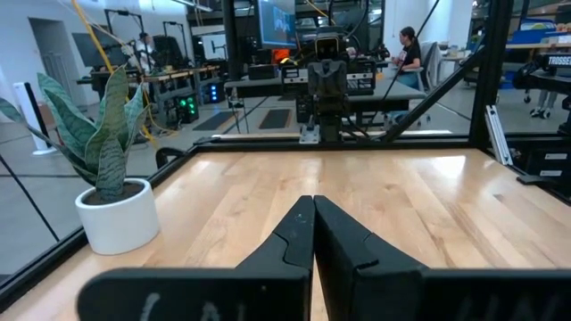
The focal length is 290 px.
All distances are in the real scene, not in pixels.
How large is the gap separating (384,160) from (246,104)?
0.762 metres

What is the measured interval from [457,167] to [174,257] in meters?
0.590

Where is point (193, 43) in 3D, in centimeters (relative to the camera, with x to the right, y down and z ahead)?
(-140.7, -178.6, 427.0)

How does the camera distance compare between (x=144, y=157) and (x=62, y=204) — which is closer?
(x=62, y=204)

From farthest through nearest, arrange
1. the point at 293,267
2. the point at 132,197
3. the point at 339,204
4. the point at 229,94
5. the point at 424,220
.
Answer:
the point at 229,94 > the point at 339,204 > the point at 424,220 > the point at 132,197 > the point at 293,267

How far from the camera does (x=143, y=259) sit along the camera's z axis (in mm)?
388

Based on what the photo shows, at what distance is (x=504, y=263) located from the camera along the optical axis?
343 millimetres

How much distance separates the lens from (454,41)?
4464 mm

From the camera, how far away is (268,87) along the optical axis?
1218 mm

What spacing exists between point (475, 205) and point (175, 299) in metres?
0.544

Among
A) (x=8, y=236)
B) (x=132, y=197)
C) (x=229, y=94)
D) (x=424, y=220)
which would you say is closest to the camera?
(x=132, y=197)

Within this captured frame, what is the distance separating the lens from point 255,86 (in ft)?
4.016

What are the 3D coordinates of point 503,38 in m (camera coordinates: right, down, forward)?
(0.457, -0.264, 0.604)

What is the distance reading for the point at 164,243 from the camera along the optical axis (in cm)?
41.8

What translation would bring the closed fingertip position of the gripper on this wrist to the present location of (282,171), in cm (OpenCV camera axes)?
(-2.2, 0.0, 54.7)

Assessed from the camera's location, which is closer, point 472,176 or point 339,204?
point 339,204

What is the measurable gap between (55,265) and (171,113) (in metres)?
3.702

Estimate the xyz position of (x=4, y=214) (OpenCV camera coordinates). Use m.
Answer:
(-2.411, 0.436, 2.439)

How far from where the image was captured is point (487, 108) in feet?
2.210

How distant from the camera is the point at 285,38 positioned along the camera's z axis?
49.91 inches

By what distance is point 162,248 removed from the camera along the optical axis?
0.409 meters

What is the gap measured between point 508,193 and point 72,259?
2.296 ft

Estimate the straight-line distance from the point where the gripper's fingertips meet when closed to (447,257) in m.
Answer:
0.328

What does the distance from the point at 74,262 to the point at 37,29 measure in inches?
206.39

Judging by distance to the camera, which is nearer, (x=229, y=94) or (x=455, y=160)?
(x=455, y=160)

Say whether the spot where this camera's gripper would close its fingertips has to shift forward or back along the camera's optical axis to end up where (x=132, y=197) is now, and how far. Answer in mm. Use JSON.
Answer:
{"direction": "forward", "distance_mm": 284}

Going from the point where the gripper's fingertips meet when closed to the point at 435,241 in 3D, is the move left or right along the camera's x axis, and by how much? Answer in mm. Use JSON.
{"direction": "right", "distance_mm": 191}
